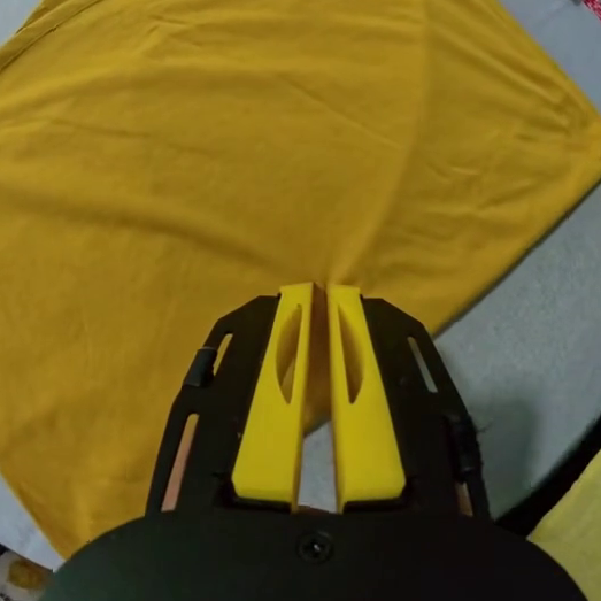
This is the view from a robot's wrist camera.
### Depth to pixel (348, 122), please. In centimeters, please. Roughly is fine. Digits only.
21

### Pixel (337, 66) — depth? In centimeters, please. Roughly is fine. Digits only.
21

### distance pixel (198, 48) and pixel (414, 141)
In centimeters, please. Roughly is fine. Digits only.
18

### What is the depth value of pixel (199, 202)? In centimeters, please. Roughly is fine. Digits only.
20

